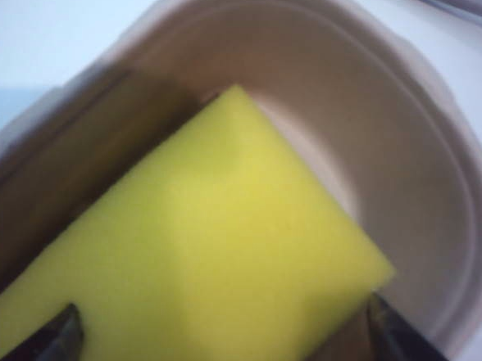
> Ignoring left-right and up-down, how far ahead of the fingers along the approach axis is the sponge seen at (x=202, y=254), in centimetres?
1.0 cm
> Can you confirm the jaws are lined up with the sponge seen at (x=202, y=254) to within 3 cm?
Yes
